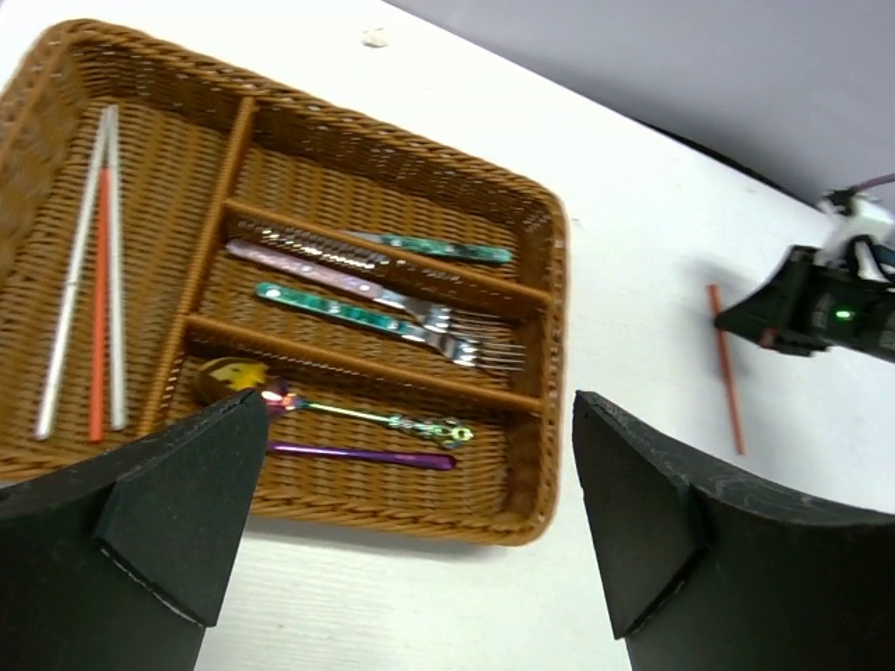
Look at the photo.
[INFO] lens-to-white stick located at (86, 217) distance (metres): 0.366
[INFO] tool tip to the wicker tray located at (297, 150) along axis (metres): 0.315
[INFO] the white stick located at (86, 217) left/right of gripper: left
[INFO] sideways offset of the wicker tray located at (297, 150) from fingertips (metres; use signs: + is right): -0.110
